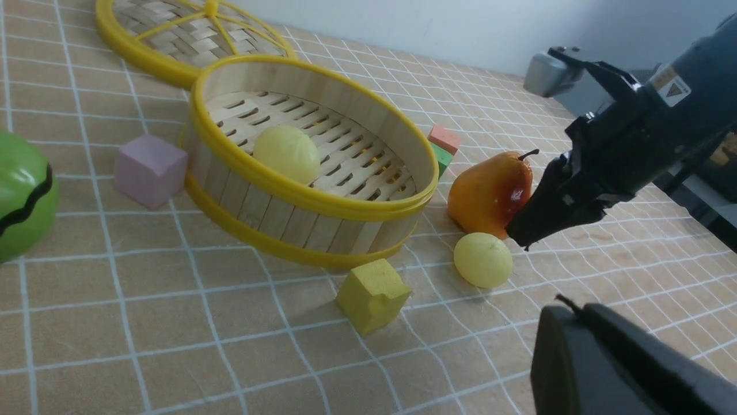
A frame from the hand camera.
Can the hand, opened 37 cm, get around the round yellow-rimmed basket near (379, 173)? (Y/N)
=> Y.
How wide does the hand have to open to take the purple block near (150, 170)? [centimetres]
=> 5.1 cm.
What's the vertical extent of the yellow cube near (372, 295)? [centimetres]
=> 3.2 cm.
